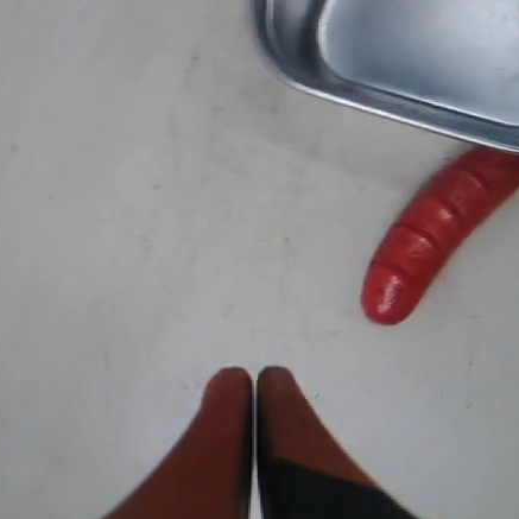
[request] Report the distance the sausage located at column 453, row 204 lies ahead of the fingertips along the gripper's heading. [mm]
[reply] 129 millimetres.
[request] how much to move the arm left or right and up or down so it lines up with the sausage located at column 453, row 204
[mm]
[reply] Move the gripper 82 millimetres right and 9 millimetres up.
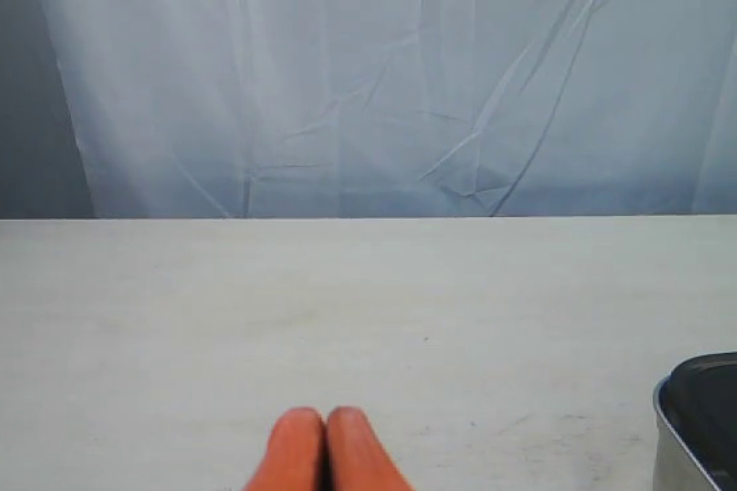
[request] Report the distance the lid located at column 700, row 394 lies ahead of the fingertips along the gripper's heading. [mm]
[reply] 176 millimetres.
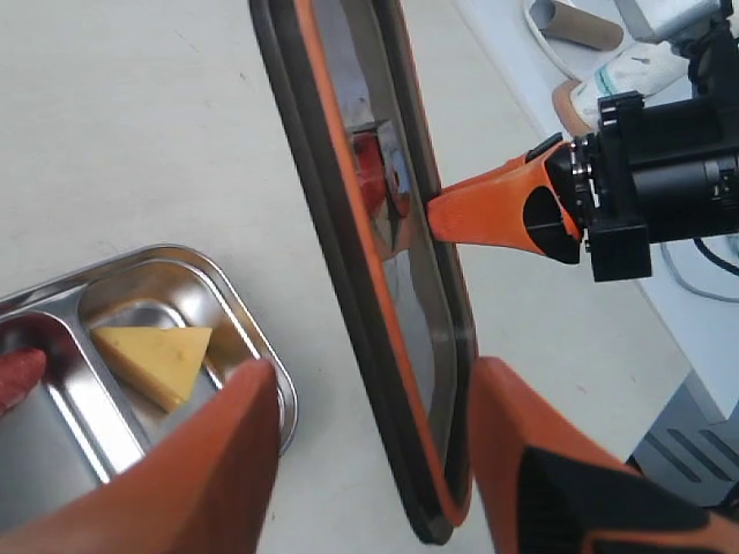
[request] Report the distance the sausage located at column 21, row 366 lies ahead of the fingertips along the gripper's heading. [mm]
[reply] 171 millimetres.
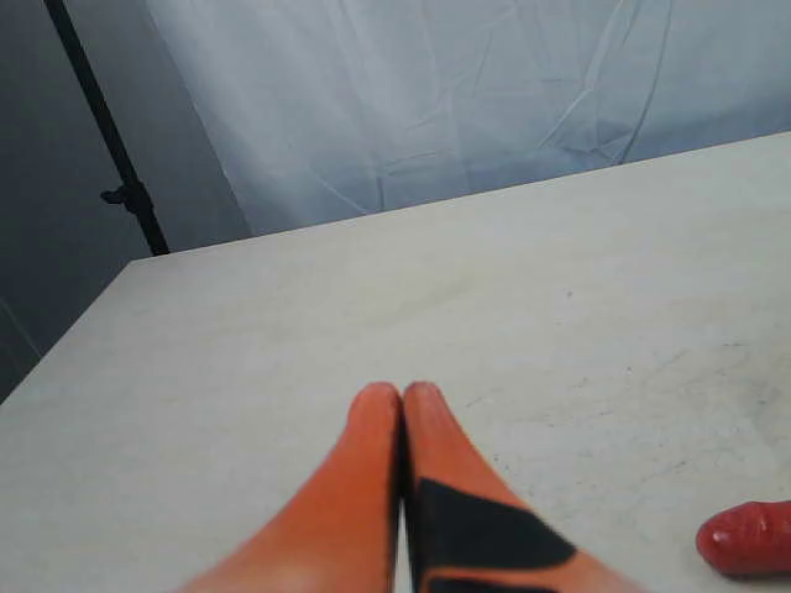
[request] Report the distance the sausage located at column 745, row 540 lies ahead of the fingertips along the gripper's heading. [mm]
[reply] 98 millimetres.
